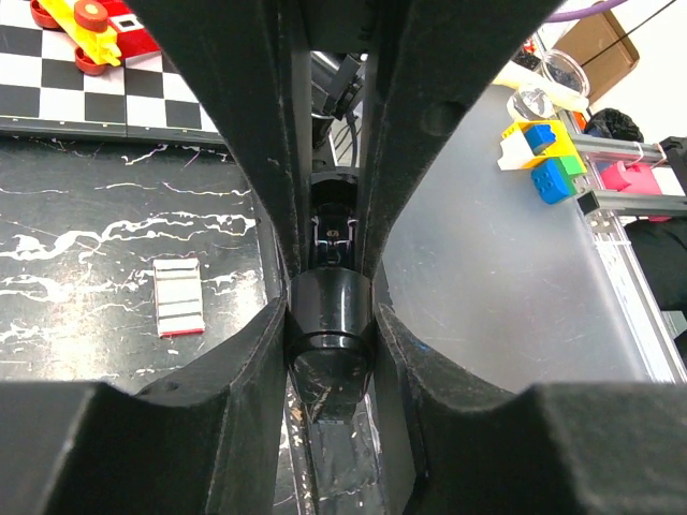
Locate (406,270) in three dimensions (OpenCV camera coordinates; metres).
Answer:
(0.083, 0.012, 0.494)

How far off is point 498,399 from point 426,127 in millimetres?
63

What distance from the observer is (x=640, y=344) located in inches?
23.60

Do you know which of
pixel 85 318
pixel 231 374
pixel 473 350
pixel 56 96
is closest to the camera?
pixel 231 374

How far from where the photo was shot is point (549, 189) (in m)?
0.63

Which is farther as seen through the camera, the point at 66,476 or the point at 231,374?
the point at 231,374

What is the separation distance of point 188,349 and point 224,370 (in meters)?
0.32

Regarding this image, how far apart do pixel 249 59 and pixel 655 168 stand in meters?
0.97

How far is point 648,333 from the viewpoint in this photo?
617 millimetres

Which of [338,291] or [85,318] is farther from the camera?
[85,318]

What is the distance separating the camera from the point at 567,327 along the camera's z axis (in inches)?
21.95

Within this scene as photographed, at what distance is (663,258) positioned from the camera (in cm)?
74.3

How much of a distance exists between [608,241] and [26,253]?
2.500 feet

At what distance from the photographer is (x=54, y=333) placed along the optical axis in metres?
0.34

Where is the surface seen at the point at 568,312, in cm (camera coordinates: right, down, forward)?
(31.7, 7.1, 56.9)

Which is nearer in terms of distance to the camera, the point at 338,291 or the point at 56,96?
the point at 338,291

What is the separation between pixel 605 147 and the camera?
2.395 ft

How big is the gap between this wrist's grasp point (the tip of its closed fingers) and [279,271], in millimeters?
293

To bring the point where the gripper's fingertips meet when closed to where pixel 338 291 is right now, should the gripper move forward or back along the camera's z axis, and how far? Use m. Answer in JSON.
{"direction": "back", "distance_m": 0.027}

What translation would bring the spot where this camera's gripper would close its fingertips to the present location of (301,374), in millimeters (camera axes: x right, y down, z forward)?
(-5, 5, -62)

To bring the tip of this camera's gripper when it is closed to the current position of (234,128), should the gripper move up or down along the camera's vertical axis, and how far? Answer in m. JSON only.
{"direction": "up", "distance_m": 0.045}

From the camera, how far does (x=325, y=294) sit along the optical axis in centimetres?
12.2

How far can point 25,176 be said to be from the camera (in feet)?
1.24

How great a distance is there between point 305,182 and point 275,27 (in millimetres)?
48

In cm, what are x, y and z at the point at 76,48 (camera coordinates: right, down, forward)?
(-25.0, -20.5, 40.2)

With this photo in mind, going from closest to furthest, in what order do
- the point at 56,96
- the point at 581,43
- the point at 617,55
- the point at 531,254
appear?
the point at 56,96
the point at 531,254
the point at 617,55
the point at 581,43

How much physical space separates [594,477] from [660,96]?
8.234 ft
